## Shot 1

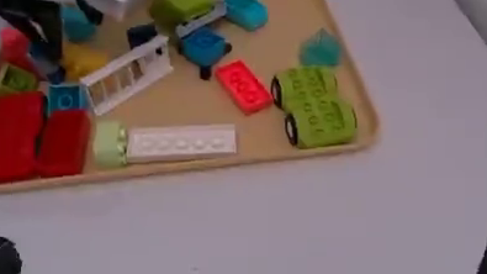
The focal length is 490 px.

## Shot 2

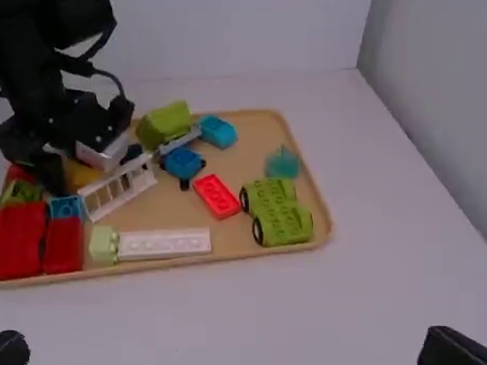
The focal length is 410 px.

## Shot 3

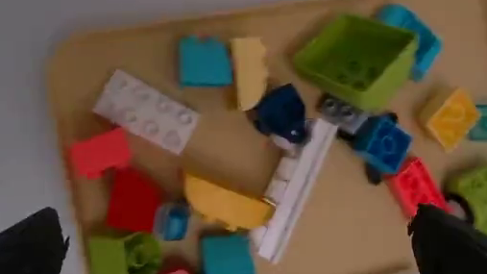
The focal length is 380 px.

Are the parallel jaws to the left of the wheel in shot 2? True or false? true
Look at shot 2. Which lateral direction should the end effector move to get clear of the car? left
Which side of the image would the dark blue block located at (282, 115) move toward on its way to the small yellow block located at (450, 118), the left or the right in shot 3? right
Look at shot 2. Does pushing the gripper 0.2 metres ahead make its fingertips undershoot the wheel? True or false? true
